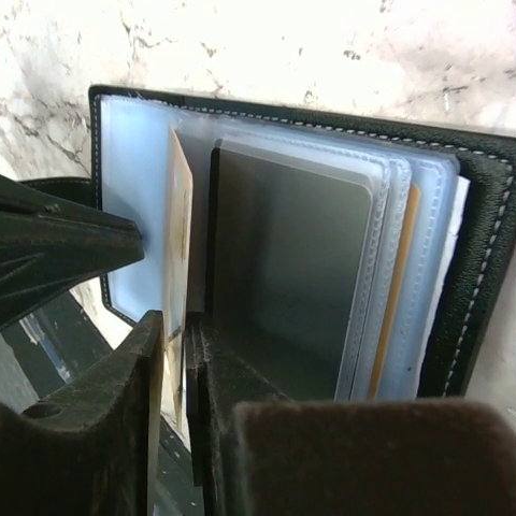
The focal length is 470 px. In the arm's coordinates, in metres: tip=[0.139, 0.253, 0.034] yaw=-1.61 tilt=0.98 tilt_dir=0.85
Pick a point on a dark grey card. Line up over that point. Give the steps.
Dark grey card: at (287, 270)
Where the gripper would land: (183, 316)
Error right in the picture ≈ 0.034 m
Error up in the picture ≈ 0.022 m
Picture right, in the arm's axes = (cos(yaw), sin(yaw)) = (cos(-1.61), sin(-1.61)) = (-0.039, -0.999)
Picture up, in the arm's axes = (-sin(yaw), cos(yaw)) = (0.999, -0.039)
Move = error right × picture right + error up × picture up = 0.034 × (-0.039, -0.999) + 0.022 × (0.999, -0.039) = (0.021, -0.035) m
Target = tip + move = (0.139, 0.253) + (0.021, -0.035) = (0.160, 0.218) m
Distance to move = √(0.021² + (-0.035)²) = 0.041 m
Lined up before the move (within 0.02 m)? 0.041 ≥ 0.02, so no
